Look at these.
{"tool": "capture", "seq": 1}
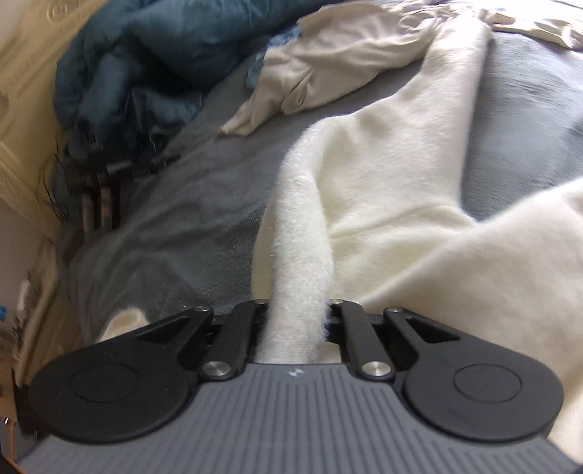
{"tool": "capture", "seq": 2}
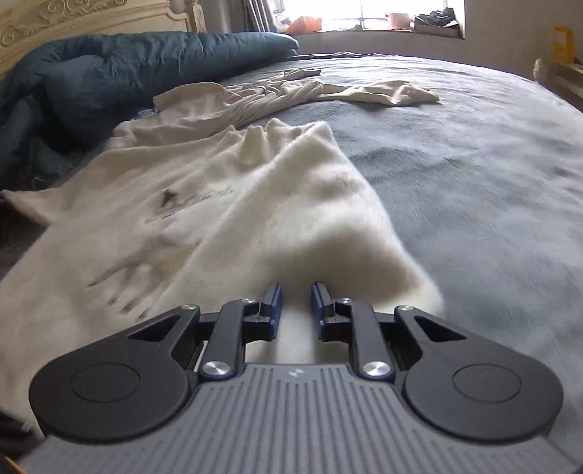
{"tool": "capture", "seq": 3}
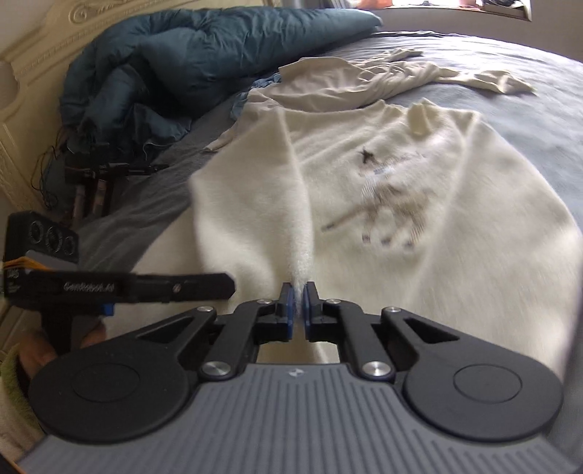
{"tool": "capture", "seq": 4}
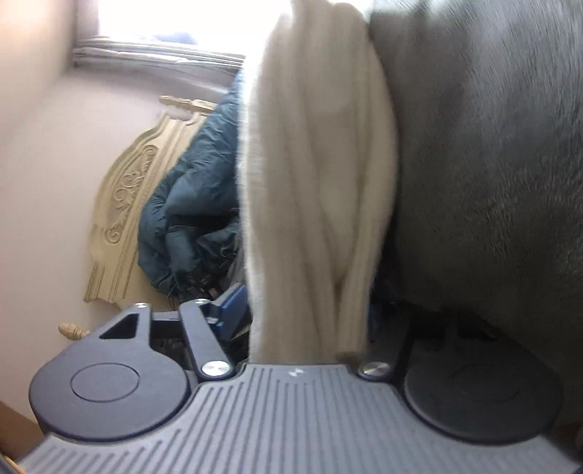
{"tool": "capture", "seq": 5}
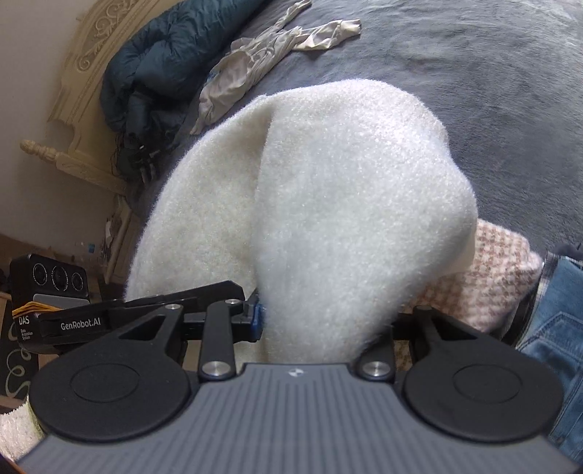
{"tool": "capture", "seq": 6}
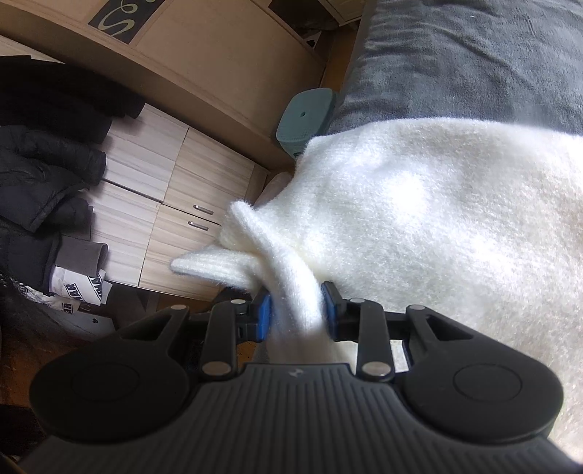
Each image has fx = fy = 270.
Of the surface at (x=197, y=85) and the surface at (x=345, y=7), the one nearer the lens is the surface at (x=197, y=85).
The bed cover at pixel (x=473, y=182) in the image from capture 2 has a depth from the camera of 0.232 meters.
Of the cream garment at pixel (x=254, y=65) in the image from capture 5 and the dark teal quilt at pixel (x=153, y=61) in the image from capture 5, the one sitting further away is the dark teal quilt.
